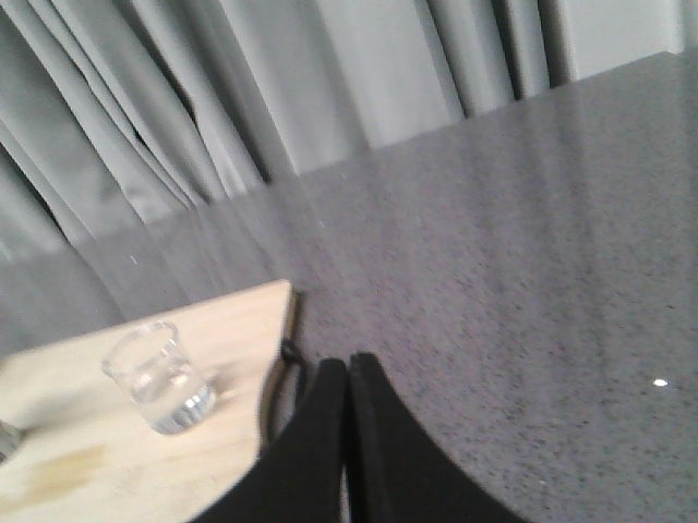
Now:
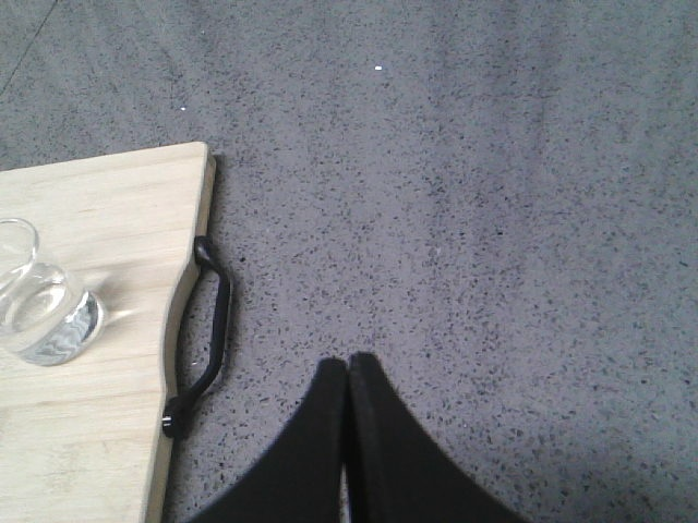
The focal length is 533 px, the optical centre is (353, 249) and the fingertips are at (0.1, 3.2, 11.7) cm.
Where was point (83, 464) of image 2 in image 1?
[197, 493]
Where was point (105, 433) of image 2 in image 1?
[214, 471]
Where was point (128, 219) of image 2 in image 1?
[233, 334]
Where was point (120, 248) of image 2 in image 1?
[228, 353]
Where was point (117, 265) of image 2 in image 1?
[225, 363]
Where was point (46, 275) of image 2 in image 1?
[177, 366]
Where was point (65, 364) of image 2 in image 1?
[186, 432]
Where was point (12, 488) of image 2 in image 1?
[144, 515]
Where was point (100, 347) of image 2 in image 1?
[212, 417]
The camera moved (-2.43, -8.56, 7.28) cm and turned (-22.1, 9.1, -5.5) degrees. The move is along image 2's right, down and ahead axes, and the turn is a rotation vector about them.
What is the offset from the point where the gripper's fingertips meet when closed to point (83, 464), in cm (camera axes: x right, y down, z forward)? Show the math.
In image 1: (197, 493)
Lens distortion: small
Corrected for the turn = (197, 493) rotated by (22.1, -9.1, 5.5) degrees = (105, 260)
Disparity in y = 260 − 464 = -204 px
Pixels from centre = 260 − 249 = 11 px
Depth = (focal length × move down − pixels from centre × move ahead) / disparity = (533 × (-8.56) − 11 × 7.28) / (-204) = (-4562.48 − 80.08) / (-204) = -4642.56 / (-204) = 22.8 cm
Right of the camera = (x − centre x) × depth / focal length = (83 − 353) × 22.8 / 533 = -11.5 cm
Down from the camera = (y − centre y) × depth / focal length = (464 − 249) × 22.8 / 533 = 9.2 cm
Offset = (right, down, depth) − fingertips = (-11.5, 9.2, 22.8) − (0.1, 3.2, 11.7) = (-11.6, 6.0, 11.1) cm
Between the fingers? no
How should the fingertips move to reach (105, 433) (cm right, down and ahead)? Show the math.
In image 1: (214, 471)
Lens distortion: small
Corrected for the turn = (214, 471) rotated by (22.1, -9.1, 5.5) degrees = (122, 242)
Disparity in y = 242 − 433 = -191 px
Pixels from centre = 242 − 249 = -7 px
Depth = (focal length × move down − pixels from centre × move ahead) / disparity = (533 × (-8.56) − (-7) × 7.28) / (-191) = (-4562.48 − (-50.96)) / (-191) = -4511.52 / (-191) = 23.6 cm
Right of the camera ≈ -10.9 cm
Down from the camera ≈ 8.0 cm
Offset = (right, down, depth) − fingertips = (-10.9, 8.0, 23.6) − (0.1, 3.2, 11.7) = (-11.0, 4.8, 11.9) cm
Between the fingers? no
